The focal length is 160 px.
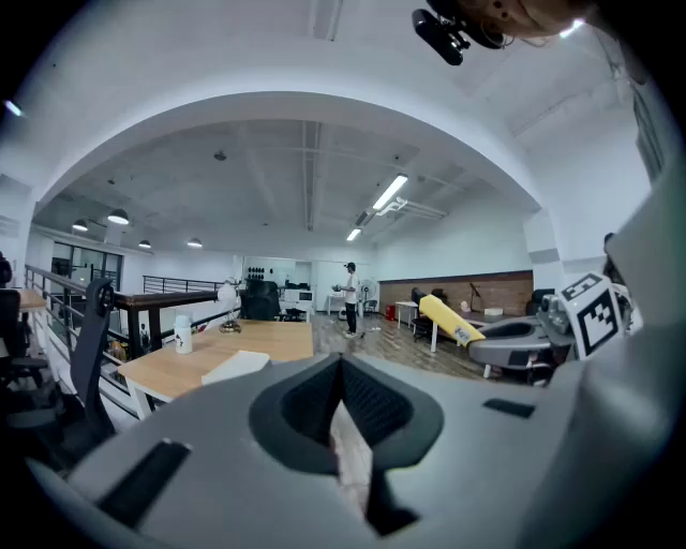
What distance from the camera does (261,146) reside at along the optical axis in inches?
90.83

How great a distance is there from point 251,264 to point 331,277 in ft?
9.885

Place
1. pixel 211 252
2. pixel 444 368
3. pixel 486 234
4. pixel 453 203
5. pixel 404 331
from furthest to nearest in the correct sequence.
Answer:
pixel 211 252, pixel 404 331, pixel 453 203, pixel 486 234, pixel 444 368

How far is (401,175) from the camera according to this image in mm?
2225

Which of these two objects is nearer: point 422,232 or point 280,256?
point 422,232

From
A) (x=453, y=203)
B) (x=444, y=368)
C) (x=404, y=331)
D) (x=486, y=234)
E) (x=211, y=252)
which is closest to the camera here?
(x=444, y=368)

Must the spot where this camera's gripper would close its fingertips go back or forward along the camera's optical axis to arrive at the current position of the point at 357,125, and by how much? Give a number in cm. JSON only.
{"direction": "forward", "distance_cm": 74.4}

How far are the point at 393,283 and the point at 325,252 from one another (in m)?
2.741

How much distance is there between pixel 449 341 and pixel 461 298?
102.5cm

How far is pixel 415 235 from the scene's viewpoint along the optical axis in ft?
13.823

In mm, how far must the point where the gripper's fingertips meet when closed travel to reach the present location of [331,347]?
3018

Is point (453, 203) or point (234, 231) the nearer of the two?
point (453, 203)

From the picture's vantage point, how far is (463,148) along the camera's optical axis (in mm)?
834

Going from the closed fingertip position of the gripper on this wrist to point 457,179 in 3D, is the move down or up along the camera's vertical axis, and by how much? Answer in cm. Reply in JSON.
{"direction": "up", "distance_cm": 181.3}

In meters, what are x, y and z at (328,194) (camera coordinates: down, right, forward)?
(-2.026, -0.333, 3.918)

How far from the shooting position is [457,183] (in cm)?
250.8

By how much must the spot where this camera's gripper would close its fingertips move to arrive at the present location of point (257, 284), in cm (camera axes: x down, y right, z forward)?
(6.1, -82.9, 137.1)

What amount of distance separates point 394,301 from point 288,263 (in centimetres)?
400.5

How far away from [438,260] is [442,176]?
1.808 meters

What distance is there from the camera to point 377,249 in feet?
21.243

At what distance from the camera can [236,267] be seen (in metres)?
5.101

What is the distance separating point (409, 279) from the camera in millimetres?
4430

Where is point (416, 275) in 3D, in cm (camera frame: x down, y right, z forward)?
(5.3, 203.6, 415.9)

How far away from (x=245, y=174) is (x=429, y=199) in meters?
4.273

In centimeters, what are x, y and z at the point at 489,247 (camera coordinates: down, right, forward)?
(-44.6, 253.6, 218.7)

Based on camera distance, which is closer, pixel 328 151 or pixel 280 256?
pixel 328 151

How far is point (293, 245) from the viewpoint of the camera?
5.773 m
